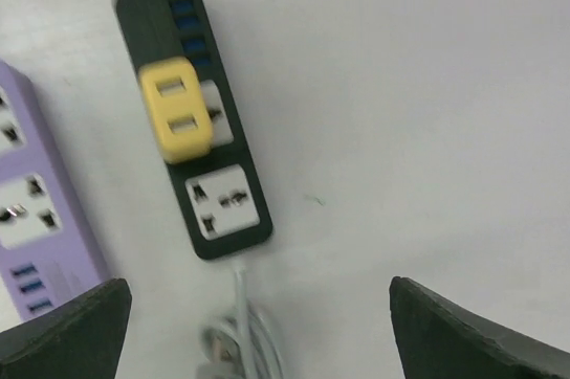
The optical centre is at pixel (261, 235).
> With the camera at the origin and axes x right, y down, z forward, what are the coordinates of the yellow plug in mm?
(-42, -71, 207)
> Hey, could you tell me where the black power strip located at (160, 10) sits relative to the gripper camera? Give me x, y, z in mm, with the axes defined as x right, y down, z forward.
(-55, -122, 246)
